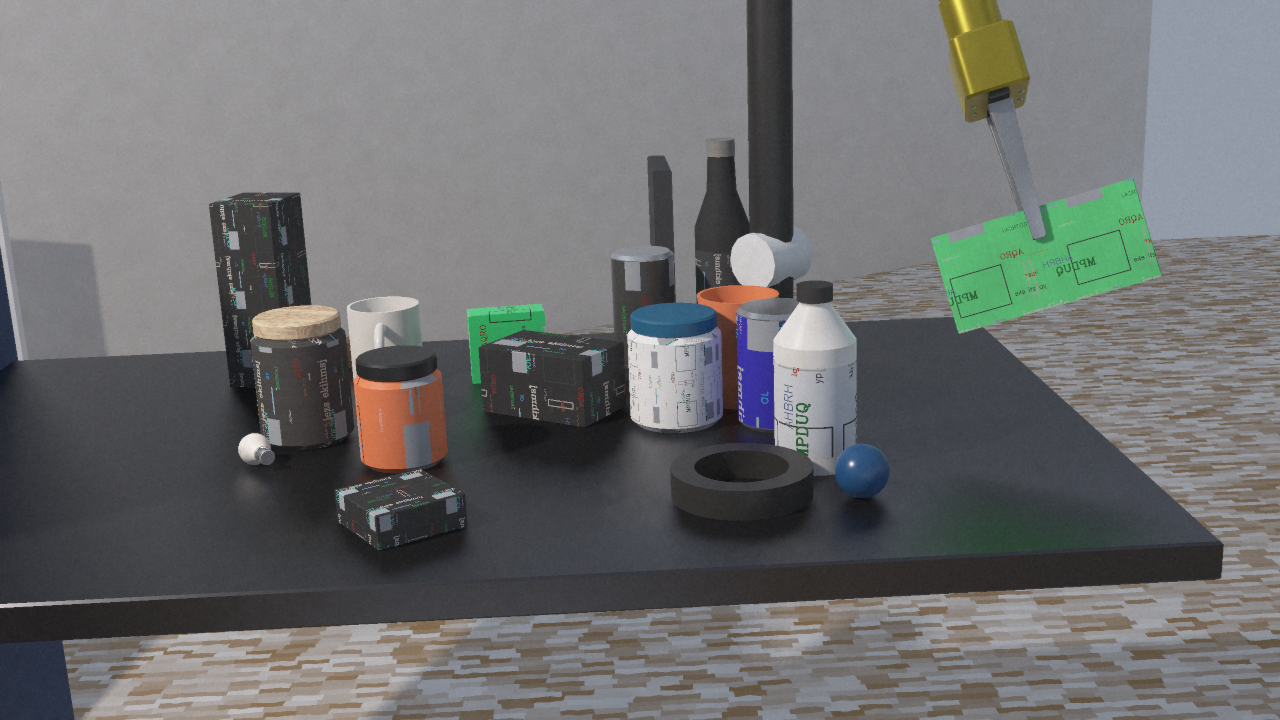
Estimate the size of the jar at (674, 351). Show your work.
Real span ≈ 11.9 cm
Opposite edges: (673, 303), (676, 432)
Span in the image = √((676 − 673)² + (432 − 303)²) = 129 px
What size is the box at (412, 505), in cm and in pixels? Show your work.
Real span ≈ 9.8 cm
Opposite edges: (342, 523), (463, 493)
Span in the image = √((463 − 342)² + (523 − 493)²) = 125 px
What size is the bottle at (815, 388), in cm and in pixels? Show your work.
Real span ≈ 16.1 cm
Opposite edges: (815, 280), (815, 475)
Span in the image = 475 − 280 = 195 px
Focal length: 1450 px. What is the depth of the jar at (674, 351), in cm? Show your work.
Distance from the camera = focal length × real span ÷ span in the image = 1450 × 11.9 ÷ 129 = 133.8 cm
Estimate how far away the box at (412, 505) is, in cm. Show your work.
Distance from the camera = focal length × real span ÷ span in the image = 1450 × 9.8 ÷ 125 = 113.7 cm
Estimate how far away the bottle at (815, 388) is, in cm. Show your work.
Distance from the camera = focal length × real span ÷ span in the image = 1450 × 16.1 ÷ 195 = 119.7 cm
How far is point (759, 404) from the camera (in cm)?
130.8
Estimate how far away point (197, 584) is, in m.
1.036
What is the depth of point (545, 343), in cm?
139.5
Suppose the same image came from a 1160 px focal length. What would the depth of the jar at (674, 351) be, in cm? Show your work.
Distance from the camera = focal length × real span ÷ span in the image = 1160 × 11.9 ÷ 129 = 107.0 cm
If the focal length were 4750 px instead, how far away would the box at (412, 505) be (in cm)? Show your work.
Distance from the camera = focal length × real span ÷ span in the image = 4750 × 9.8 ÷ 125 = 372.4 cm
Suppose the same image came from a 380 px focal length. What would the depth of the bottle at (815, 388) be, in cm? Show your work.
Distance from the camera = focal length × real span ÷ span in the image = 380 × 16.1 ÷ 195 = 31.4 cm
